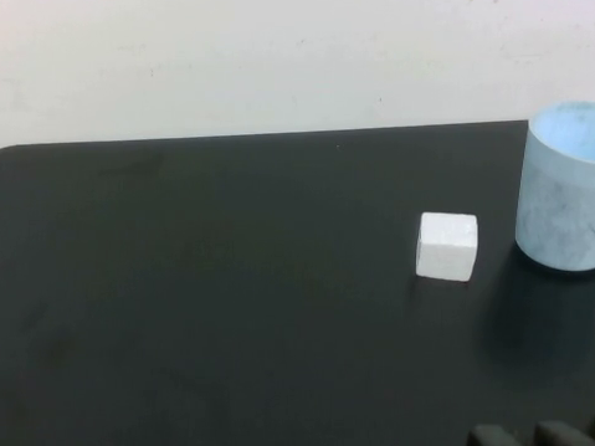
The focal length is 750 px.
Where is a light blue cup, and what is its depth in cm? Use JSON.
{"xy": [579, 186], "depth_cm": 44.3}
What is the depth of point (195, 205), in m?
0.564
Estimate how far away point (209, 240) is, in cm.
53.0
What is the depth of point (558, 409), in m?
0.404
